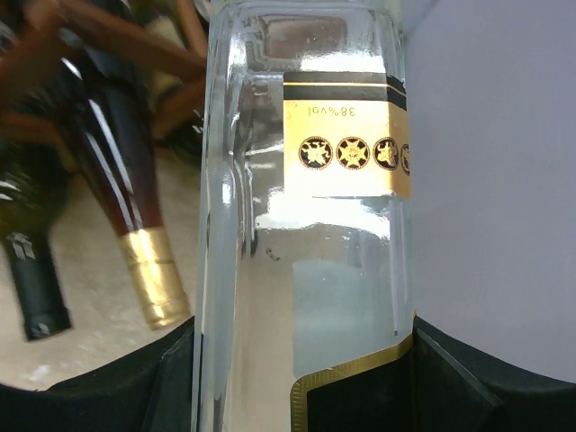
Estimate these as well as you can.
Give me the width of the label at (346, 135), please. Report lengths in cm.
3.6

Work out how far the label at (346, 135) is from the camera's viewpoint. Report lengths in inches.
4.4

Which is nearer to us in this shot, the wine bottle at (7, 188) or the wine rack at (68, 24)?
wine rack

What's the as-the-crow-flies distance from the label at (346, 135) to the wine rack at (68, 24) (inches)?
6.0

